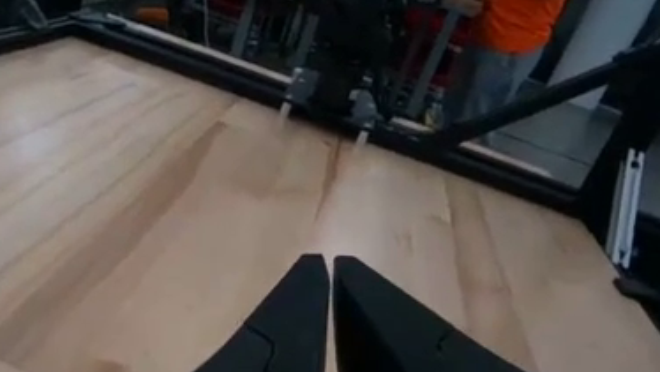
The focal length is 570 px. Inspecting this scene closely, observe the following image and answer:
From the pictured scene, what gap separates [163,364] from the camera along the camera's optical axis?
0.30 meters

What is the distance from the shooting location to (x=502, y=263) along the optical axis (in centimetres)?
57.7

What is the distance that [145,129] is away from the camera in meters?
0.57

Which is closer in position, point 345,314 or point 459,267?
point 345,314

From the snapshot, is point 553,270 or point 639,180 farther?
point 639,180

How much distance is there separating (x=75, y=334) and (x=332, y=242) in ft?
0.79

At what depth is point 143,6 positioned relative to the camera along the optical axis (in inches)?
125.57

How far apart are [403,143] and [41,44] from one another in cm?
48.3

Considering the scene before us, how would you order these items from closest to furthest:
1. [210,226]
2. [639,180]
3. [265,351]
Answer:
[265,351] < [210,226] < [639,180]

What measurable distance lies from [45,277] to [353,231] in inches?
10.80

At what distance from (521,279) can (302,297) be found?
0.51 m

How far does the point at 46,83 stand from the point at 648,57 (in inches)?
28.27

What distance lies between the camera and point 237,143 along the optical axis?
0.62 metres

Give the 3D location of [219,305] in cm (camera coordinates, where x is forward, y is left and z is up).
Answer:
(35.8, 7.0, -7.6)

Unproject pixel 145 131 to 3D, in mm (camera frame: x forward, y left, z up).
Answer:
(561, 186, 55)

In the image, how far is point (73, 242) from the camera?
1.185 ft

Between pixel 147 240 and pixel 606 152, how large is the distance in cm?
64.1

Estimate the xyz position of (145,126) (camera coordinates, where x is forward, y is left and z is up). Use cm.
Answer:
(57.1, 18.9, 6.1)

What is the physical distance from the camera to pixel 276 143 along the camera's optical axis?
25.92 inches

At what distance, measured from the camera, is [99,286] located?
0.33 metres

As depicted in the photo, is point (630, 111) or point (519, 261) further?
point (630, 111)

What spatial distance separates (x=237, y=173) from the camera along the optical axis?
545 millimetres

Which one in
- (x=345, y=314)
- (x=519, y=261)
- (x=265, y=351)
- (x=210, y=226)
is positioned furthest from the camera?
(x=519, y=261)
